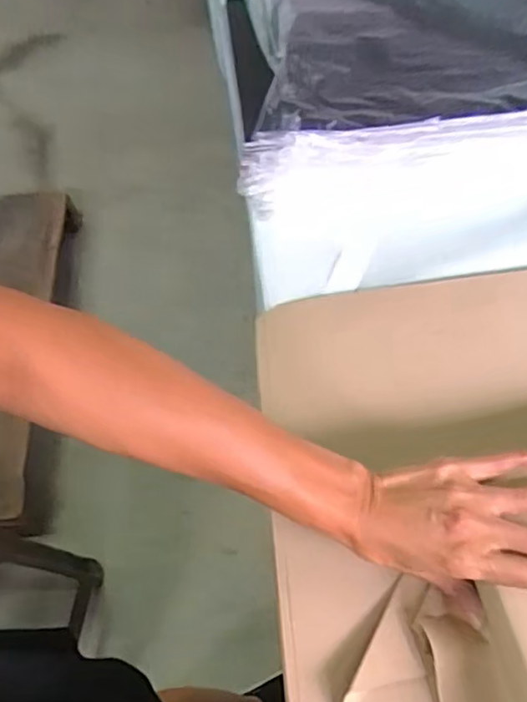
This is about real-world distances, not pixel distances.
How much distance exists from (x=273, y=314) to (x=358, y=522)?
0.236m

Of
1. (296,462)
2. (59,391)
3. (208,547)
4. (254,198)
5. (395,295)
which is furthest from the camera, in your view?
(208,547)

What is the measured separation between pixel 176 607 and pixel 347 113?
1045mm

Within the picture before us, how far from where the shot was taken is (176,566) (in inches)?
49.78

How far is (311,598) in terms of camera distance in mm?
390

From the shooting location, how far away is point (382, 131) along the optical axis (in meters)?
0.569

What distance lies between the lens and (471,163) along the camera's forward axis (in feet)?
1.846

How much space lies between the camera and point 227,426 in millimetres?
343

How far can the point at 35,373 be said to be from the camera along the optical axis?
302mm

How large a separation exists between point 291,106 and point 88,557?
1.074m

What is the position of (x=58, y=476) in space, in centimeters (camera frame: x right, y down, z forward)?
(-46.0, 28.6, 134.2)

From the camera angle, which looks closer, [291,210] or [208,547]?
[291,210]

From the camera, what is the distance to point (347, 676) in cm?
36.3

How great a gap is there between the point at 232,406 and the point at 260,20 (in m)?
0.509

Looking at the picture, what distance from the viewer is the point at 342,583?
395 mm

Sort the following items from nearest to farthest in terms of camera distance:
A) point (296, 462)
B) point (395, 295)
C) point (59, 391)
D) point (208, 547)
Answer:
point (59, 391) → point (296, 462) → point (395, 295) → point (208, 547)

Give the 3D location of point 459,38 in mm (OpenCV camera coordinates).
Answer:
(207, -325, 630)

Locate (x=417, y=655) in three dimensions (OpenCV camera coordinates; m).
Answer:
(0.102, 0.204, 0.364)

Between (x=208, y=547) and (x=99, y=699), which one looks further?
(x=208, y=547)

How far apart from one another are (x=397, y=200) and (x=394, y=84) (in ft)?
0.372

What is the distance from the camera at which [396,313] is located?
52.2cm

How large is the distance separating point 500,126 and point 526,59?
0.351 feet
